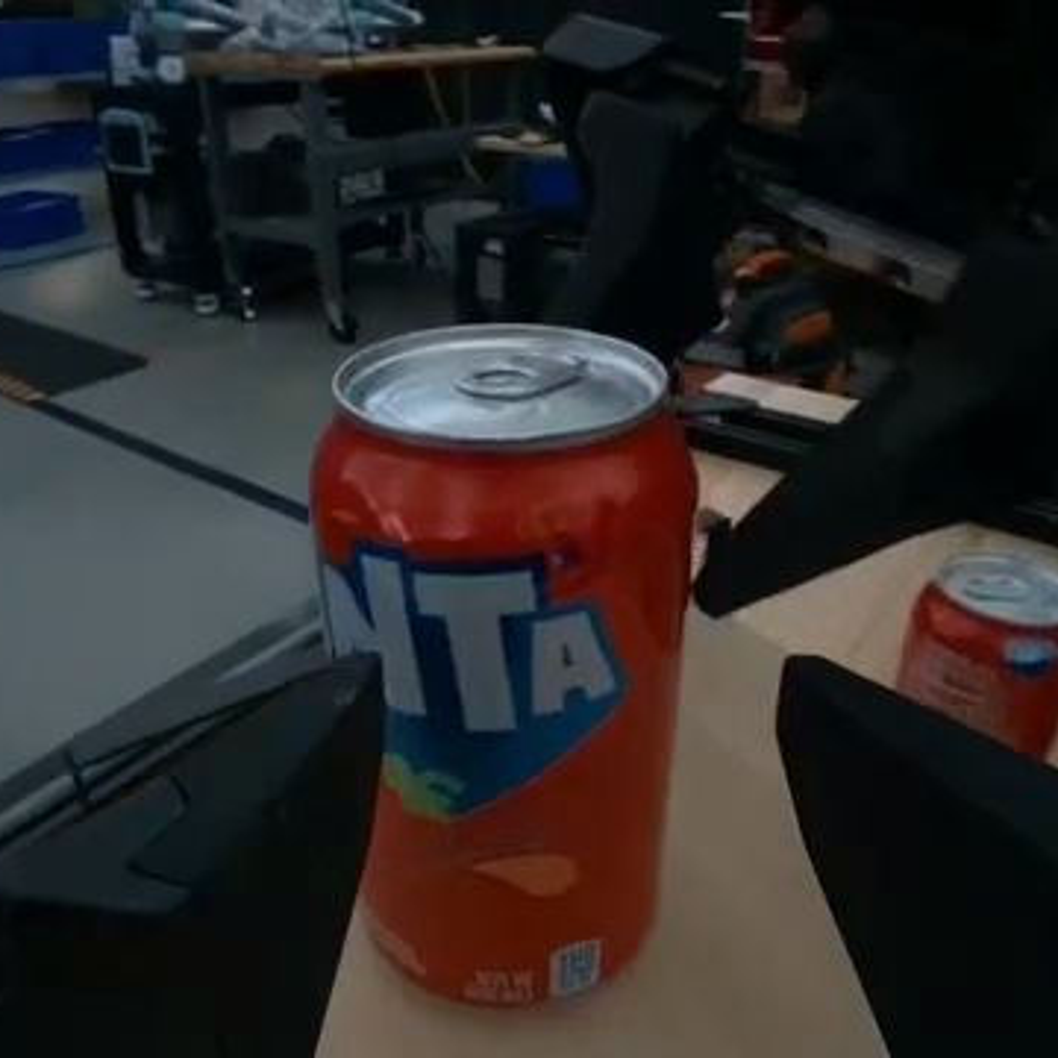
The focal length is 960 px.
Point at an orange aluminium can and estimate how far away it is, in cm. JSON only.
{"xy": [506, 483], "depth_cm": 14.1}
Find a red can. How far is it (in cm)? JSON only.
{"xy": [997, 648], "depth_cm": 36.1}
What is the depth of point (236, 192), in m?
3.670
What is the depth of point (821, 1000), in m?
0.198
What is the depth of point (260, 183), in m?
3.717
